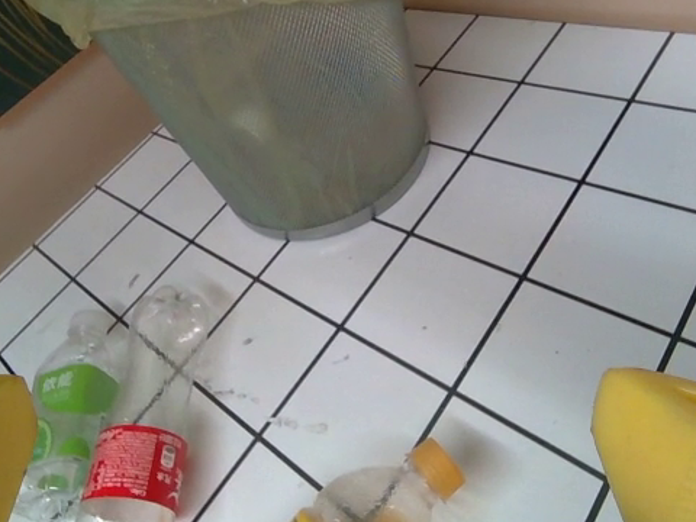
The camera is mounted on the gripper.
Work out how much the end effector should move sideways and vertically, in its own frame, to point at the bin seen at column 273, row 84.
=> 2 cm to the left, 4 cm down.
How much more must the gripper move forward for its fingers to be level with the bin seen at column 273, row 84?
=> 31 cm.
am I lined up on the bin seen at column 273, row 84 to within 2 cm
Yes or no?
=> No.
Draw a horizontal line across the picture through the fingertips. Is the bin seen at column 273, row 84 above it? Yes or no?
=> Yes.
